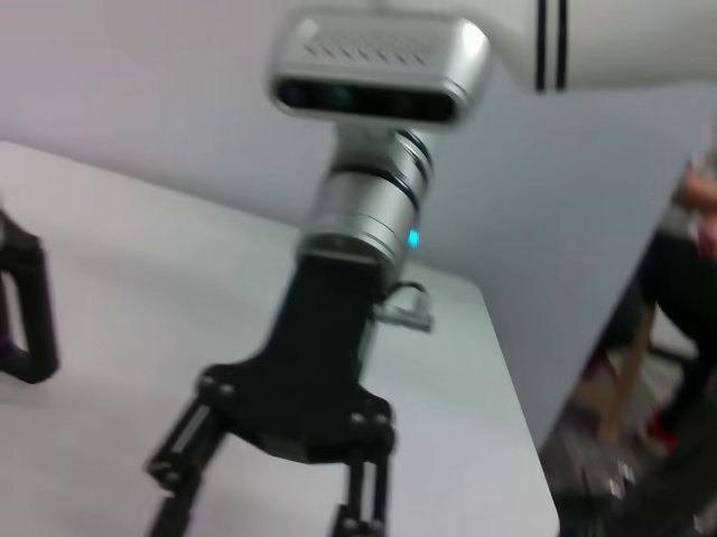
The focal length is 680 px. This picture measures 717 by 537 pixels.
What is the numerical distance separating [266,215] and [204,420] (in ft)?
1.75

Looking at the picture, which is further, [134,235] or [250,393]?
[134,235]

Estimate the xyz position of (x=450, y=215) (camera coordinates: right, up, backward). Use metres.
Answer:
(0.118, 0.069, -0.810)

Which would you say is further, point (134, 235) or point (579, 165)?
point (579, 165)

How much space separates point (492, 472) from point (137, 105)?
530mm

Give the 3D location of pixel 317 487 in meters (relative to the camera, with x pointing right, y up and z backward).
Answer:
(-0.022, -0.139, -0.442)

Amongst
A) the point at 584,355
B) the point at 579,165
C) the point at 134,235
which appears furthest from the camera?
the point at 584,355

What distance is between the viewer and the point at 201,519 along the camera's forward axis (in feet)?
1.28

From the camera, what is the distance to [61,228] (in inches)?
25.11

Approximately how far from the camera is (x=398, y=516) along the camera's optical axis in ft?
1.45

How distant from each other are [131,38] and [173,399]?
427mm

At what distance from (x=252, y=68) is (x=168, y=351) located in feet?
1.16

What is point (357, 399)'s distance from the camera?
0.29 meters

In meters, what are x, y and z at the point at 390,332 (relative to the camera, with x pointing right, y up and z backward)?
(0.038, -0.058, -0.661)

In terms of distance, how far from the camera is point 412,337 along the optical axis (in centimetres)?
66.6

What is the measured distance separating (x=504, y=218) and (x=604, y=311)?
0.633 ft

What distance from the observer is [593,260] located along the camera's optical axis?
84.1 cm

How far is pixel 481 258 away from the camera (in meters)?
0.84

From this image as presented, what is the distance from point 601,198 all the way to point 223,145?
0.44 metres

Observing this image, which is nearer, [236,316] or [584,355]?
[236,316]

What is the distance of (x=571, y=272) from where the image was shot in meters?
0.85

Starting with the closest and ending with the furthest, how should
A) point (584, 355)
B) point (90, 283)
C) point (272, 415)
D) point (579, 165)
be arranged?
point (272, 415)
point (90, 283)
point (579, 165)
point (584, 355)

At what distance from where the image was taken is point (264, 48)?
72.6 cm
